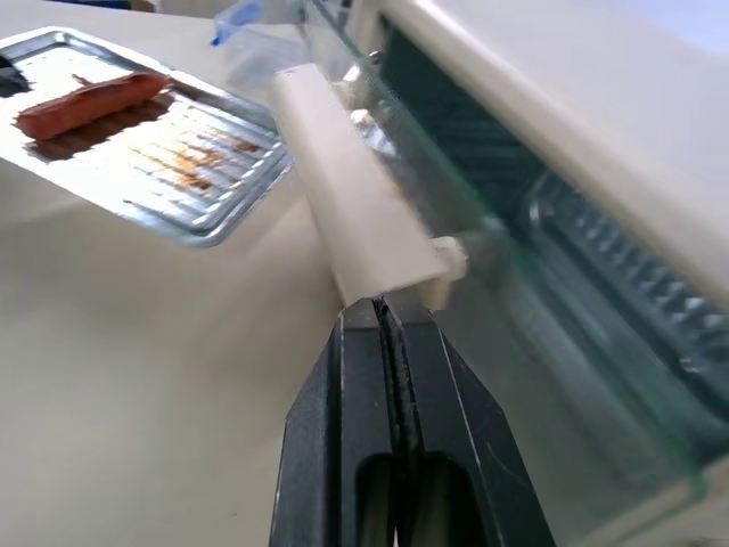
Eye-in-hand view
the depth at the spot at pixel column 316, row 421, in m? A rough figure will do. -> The camera is 0.06 meters from the spot at pixel column 316, row 421.
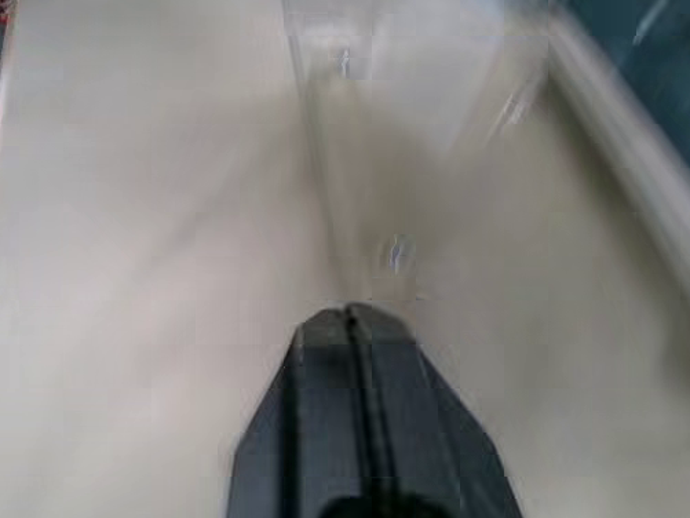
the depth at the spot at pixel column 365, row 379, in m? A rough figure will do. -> The camera is 0.07 meters from the spot at pixel column 365, row 379.
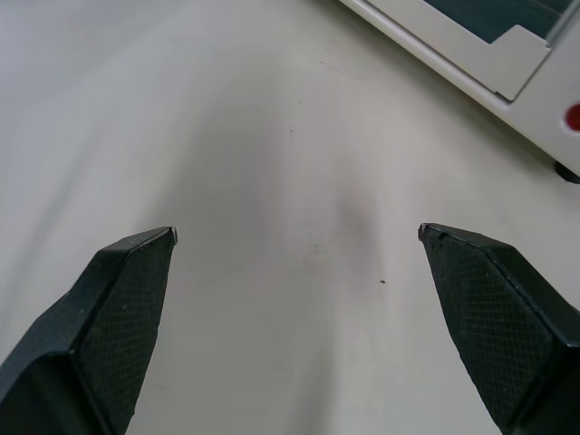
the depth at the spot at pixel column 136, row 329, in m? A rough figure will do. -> The camera is 0.07 meters from the spot at pixel column 136, row 329.
